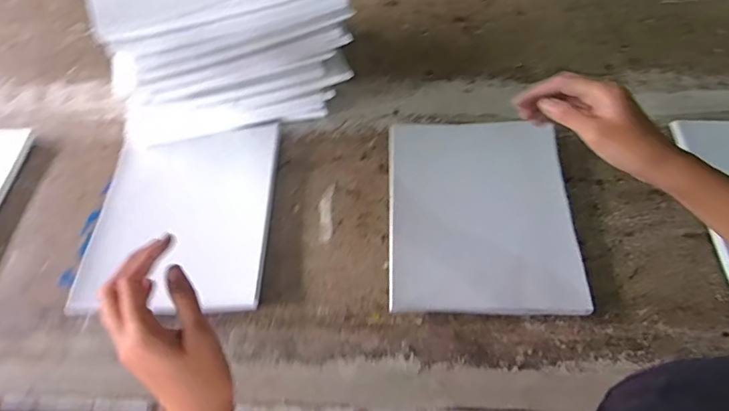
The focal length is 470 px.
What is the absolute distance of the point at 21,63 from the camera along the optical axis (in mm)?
788

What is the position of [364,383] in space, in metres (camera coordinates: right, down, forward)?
(0.000, 0.191, 0.500)

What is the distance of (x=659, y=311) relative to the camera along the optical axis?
52.4cm

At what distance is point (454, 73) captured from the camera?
74.0 centimetres

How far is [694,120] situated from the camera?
63.8cm

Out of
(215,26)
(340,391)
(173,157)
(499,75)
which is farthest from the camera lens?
(499,75)

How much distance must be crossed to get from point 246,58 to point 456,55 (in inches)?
13.44

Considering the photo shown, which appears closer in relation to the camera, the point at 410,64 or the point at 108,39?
the point at 108,39

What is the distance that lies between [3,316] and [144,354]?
402 millimetres

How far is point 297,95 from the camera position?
0.654m

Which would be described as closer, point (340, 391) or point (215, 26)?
point (340, 391)

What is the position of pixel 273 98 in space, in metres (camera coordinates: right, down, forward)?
(-0.125, -0.148, 0.643)

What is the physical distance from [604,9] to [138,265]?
2.710 feet

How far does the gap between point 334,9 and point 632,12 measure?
54.1 cm

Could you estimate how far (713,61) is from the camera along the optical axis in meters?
0.720

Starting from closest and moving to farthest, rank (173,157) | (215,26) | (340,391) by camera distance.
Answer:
(340,391) < (215,26) < (173,157)

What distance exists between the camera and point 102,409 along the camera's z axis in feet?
1.544

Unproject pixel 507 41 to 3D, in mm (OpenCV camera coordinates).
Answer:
(233, -265, 758)

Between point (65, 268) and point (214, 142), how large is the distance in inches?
9.94

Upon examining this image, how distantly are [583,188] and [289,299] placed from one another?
1.309 feet

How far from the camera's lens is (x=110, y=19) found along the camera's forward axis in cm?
51.3

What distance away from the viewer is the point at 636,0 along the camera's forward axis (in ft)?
2.647

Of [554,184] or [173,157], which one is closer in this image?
[554,184]
